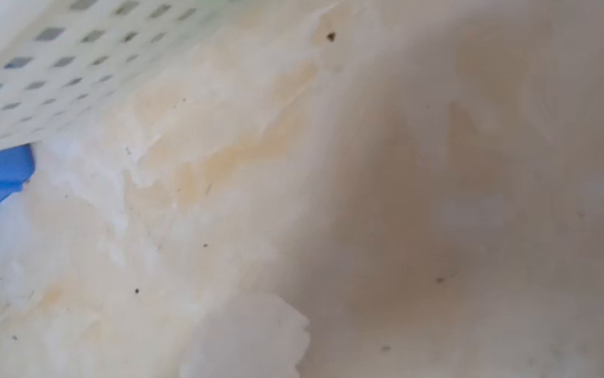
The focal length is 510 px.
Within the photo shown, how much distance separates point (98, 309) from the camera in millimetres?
184

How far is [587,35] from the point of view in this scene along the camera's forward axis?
13.2 cm

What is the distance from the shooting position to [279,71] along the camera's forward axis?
158mm

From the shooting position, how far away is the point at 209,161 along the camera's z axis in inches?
6.58

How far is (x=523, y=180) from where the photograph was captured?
13.6 cm

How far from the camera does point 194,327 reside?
0.553 ft

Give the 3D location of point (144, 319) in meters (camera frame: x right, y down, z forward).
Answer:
(-0.057, 0.044, 0.176)

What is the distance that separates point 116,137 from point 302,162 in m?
0.07

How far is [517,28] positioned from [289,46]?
5.9 cm

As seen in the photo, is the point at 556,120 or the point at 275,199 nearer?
the point at 556,120

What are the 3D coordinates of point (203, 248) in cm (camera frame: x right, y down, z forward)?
(-3.4, 1.9, 16.8)

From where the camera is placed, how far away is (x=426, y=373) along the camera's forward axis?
14.3 centimetres

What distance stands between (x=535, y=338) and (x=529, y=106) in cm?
5.1

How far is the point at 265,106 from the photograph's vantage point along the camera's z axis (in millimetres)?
160

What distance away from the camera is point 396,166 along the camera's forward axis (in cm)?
14.6

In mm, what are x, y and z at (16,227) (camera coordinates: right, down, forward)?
(-125, 16, 201)

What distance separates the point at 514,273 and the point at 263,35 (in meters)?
0.09

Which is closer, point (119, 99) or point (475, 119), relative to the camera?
point (475, 119)

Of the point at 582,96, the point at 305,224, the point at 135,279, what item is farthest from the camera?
the point at 135,279

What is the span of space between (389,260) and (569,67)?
6.0cm

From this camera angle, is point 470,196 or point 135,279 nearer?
point 470,196

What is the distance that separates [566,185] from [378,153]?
0.04 m

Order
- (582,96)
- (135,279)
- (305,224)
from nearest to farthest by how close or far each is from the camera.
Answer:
(582,96) < (305,224) < (135,279)
